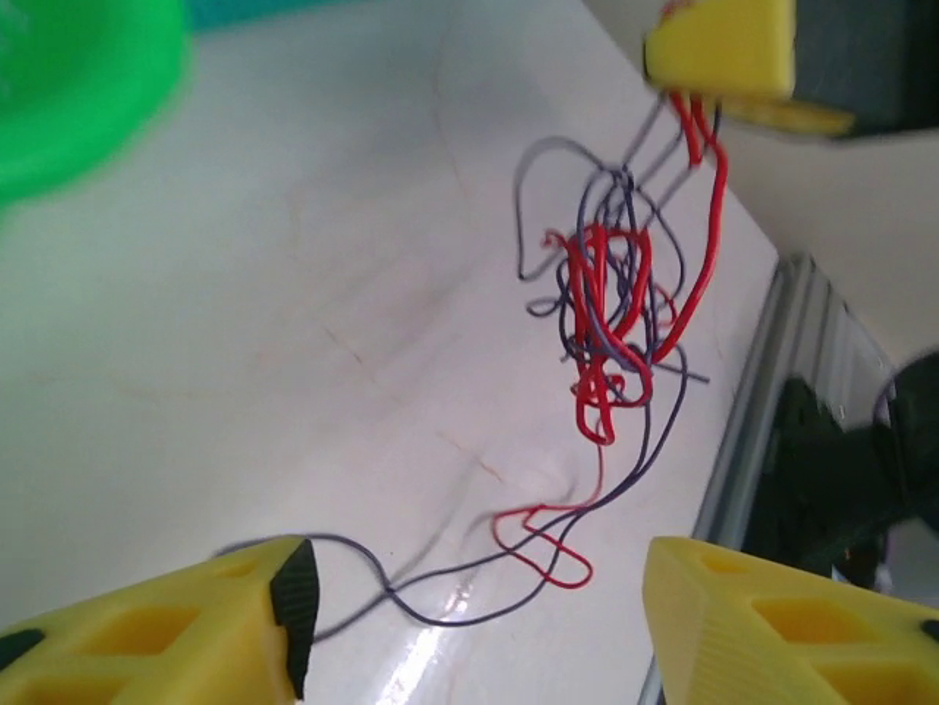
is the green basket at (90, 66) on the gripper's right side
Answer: No.
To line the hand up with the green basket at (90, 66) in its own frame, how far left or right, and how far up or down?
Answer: Go 3.2 in to the left and 2.9 in up.
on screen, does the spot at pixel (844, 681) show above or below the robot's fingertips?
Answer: The spot at pixel (844, 681) appears below the robot's fingertips in the 2D image.
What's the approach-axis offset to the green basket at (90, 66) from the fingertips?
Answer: The green basket at (90, 66): 2.5 in.
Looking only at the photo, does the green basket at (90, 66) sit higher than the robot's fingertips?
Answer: Yes.
